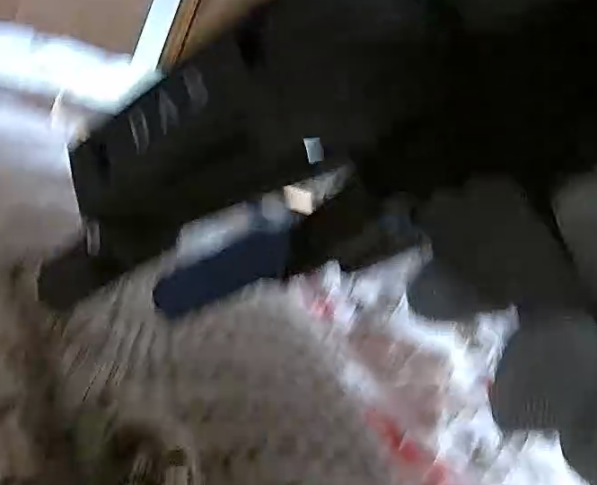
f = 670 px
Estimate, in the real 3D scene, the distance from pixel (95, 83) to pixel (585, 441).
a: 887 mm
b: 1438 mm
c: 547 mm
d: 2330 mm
a
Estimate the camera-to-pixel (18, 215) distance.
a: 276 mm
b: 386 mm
b
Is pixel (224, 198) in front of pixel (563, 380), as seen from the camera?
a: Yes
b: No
b
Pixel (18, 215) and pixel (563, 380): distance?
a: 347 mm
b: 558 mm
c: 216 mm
a
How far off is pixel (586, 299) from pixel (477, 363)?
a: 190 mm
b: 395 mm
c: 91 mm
b
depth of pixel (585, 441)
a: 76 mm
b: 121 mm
b
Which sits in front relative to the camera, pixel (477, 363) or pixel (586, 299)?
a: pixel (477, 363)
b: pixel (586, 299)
b
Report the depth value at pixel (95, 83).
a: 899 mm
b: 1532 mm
a
